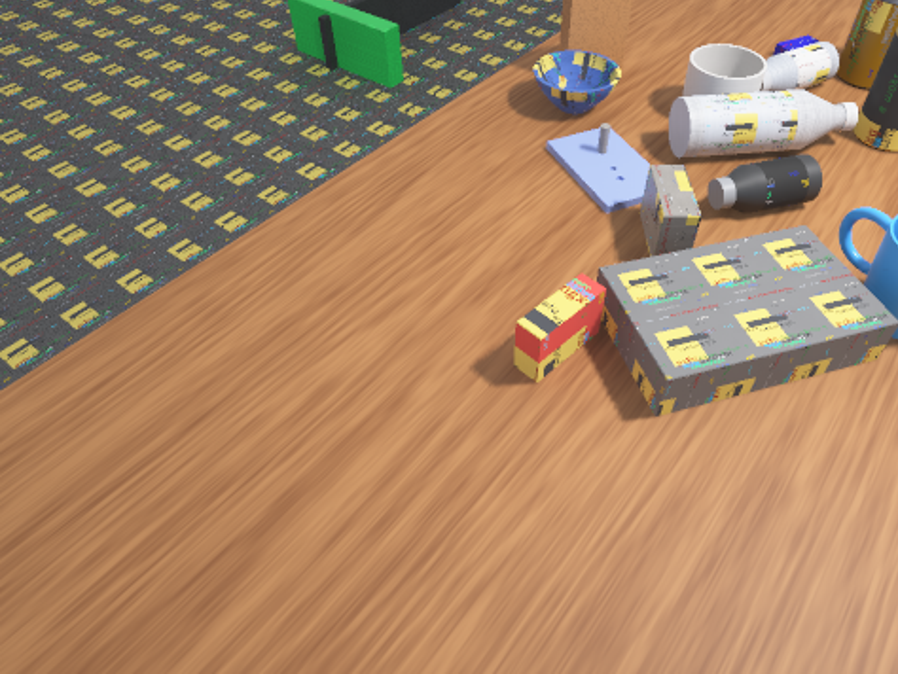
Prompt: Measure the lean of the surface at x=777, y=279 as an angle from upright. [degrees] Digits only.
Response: 90

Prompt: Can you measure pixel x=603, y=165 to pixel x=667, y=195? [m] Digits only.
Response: 0.13

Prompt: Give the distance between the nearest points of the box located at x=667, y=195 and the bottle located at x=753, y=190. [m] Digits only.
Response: 0.04

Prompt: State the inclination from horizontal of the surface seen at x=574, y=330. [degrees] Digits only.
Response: 90

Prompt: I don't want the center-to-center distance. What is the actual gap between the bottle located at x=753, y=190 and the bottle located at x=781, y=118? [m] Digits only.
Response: 0.04

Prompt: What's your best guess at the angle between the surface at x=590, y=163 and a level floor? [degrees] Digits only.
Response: 0

